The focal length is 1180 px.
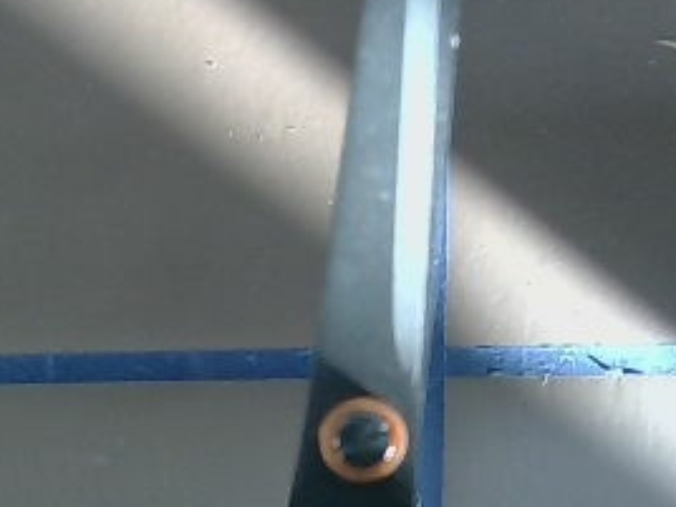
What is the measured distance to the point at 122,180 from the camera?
0.35 meters

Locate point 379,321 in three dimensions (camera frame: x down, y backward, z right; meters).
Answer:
(0.008, -0.140, 0.005)

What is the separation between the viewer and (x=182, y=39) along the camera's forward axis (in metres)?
0.35

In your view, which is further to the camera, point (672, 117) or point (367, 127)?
point (672, 117)

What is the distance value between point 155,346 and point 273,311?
0.126 feet

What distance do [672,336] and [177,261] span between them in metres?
0.16

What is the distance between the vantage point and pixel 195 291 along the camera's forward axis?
36.2 centimetres

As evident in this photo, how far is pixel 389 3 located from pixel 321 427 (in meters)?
0.05

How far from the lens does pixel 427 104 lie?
0.14m

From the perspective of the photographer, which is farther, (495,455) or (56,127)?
(495,455)

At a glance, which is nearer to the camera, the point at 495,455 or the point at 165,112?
the point at 165,112

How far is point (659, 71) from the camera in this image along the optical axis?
0.37 meters

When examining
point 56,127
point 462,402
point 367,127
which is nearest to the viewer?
point 367,127

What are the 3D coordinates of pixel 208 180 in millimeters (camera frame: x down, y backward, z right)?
(-22, -358, -39)

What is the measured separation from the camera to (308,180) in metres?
0.36

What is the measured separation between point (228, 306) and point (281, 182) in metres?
0.04

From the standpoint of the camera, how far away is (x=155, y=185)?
1.170 feet

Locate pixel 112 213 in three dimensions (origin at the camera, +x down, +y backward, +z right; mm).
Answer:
(-12, -356, -69)

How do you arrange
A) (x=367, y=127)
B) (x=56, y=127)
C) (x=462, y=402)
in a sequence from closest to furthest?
(x=367, y=127), (x=56, y=127), (x=462, y=402)

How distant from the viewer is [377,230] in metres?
0.14

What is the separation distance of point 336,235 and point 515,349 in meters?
0.24

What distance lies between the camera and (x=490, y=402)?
0.38 metres

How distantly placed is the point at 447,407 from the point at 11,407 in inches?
5.40
